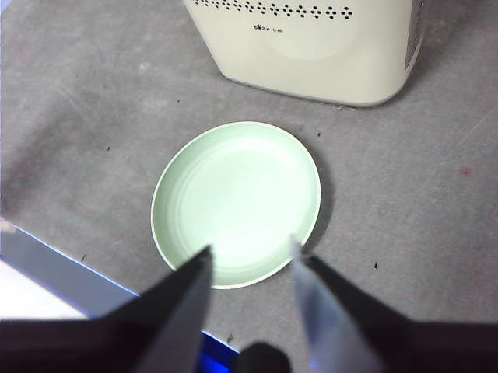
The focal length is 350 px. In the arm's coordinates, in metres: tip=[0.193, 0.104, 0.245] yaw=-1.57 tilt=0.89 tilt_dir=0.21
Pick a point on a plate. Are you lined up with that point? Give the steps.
Plate: pixel (237, 192)
Spot straight below the gripper: (313, 325)
Error right in the image ~ -0.076 m
Error up in the image ~ 0.145 m
Image right, in the arm's axes = (cos(yaw), sin(yaw)) = (cos(-1.57), sin(-1.57)) = (0.001, -1.000)
Image up, in the arm's axes = (-sin(yaw), cos(yaw)) = (1.000, 0.001)
Move = error right * image right + error up * image up = -0.076 * (0.001, -1.000) + 0.145 * (1.000, 0.001) = (0.145, 0.076) m
Target = tip + move = (0.193, 0.104) + (0.145, 0.076) = (0.338, 0.180) m
Length of the move = sqrt(0.145**2 + 0.076**2) = 0.164 m
Lined up (within 0.02 m)? 0.164 >= 0.02, so no
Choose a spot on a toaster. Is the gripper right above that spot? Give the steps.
Toaster: pixel (346, 52)
Spot straight below the gripper: (313, 325)
Error right in the image ~ 0.057 m
Error up in the image ~ 0.225 m
Image right, in the arm's axes = (cos(yaw), sin(yaw)) = (cos(-1.57), sin(-1.57)) = (0.001, -1.000)
Image up, in the arm's axes = (-sin(yaw), cos(yaw)) = (1.000, 0.001)
Move = error right * image right + error up * image up = 0.057 * (0.001, -1.000) + 0.225 * (1.000, 0.001) = (0.225, -0.057) m
Target = tip + move = (0.193, 0.104) + (0.225, -0.057) = (0.418, 0.047) m
Length of the move = sqrt(0.225**2 + (-0.057)**2) = 0.232 m
Lined up (within 0.02 m)? 0.232 >= 0.02, so no
